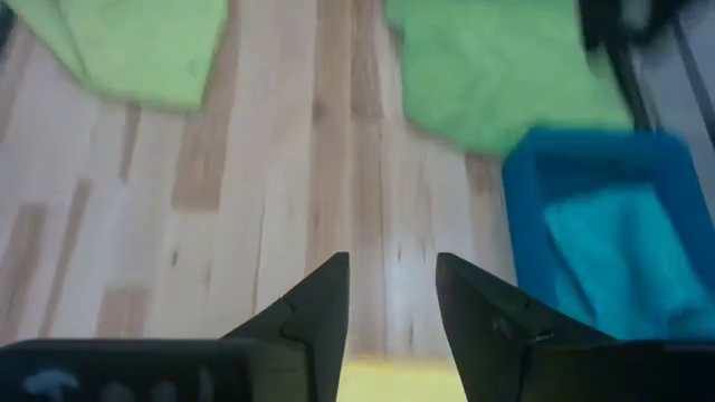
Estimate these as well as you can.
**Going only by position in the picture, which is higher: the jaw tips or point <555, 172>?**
Point <555, 172> is higher in the picture.

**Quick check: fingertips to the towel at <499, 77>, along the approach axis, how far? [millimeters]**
Around 390 millimeters forward.

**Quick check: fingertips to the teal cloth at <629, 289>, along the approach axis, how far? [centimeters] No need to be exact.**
Roughly 22 centimeters.

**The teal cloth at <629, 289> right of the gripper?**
yes

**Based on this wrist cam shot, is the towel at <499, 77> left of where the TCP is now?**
no

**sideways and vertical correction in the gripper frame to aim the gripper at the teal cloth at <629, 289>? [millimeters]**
Move 263 millimeters right and 155 millimeters down.

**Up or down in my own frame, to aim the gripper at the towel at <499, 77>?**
Go up.

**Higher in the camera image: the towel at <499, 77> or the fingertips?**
The towel at <499, 77> is higher in the camera image.

